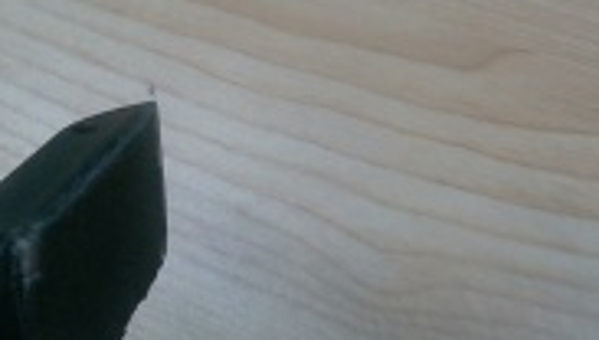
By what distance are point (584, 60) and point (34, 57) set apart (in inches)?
5.29

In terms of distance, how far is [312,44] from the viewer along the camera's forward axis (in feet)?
0.58

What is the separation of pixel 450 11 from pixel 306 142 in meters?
0.06

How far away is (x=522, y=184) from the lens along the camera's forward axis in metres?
0.15

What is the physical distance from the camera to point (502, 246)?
0.14m

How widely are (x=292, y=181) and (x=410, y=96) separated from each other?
36mm

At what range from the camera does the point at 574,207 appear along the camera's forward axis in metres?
0.15

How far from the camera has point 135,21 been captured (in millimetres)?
181

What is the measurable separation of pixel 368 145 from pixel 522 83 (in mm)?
43

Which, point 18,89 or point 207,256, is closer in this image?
point 207,256

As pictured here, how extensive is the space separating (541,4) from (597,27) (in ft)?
0.05

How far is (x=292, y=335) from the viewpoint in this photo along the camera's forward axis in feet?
0.43

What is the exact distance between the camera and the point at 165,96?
16.5 centimetres

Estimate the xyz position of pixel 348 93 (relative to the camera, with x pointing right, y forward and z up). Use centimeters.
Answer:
(1.2, 16.6, 1.8)

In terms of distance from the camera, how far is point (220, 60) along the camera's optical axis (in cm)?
17.3

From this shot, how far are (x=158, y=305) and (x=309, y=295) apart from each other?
28 mm

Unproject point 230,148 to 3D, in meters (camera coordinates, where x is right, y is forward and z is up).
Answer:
(-0.014, 0.157, 0.005)

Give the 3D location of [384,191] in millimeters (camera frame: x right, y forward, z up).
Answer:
(18, 150, -4)

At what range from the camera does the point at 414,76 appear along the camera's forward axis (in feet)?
0.55

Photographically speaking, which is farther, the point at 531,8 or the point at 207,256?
the point at 531,8

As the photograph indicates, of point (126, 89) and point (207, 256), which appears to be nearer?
point (207, 256)
